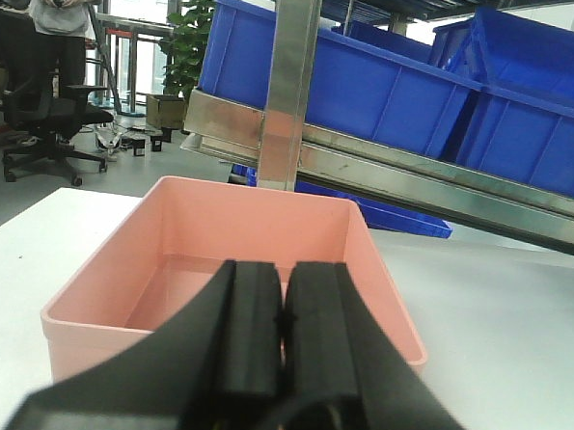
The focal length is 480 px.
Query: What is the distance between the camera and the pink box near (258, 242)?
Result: 58 centimeters
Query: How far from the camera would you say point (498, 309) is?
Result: 62 centimeters
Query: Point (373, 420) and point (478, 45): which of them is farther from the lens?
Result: point (478, 45)
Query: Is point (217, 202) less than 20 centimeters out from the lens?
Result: nope
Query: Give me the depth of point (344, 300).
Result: 10 centimeters
